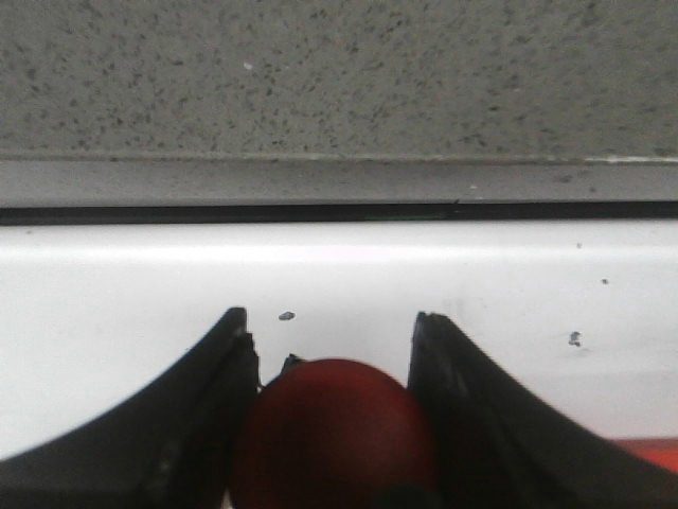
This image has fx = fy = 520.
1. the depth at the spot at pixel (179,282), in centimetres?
26.2 centimetres
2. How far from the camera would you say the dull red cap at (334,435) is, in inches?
3.7 inches
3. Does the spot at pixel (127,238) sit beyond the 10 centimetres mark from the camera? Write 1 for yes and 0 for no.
1
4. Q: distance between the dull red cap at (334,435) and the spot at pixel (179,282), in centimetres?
18.5 centimetres
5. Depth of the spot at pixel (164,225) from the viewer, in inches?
10.6 inches
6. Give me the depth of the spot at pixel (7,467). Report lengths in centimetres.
6.3 centimetres
